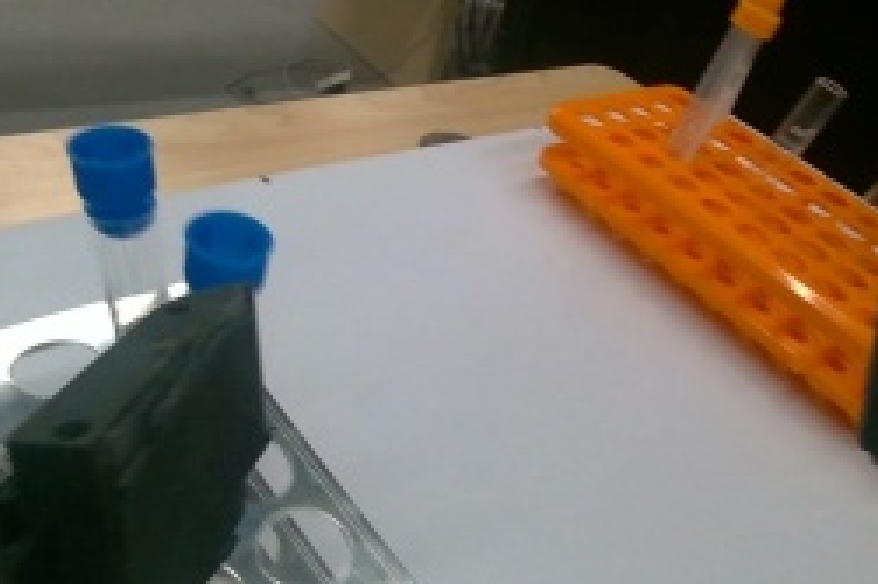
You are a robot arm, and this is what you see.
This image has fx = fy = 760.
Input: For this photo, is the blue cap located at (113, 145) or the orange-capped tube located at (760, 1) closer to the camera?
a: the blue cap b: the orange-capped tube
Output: a
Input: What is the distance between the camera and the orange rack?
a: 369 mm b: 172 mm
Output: a
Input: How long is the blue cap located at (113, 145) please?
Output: 23 mm.
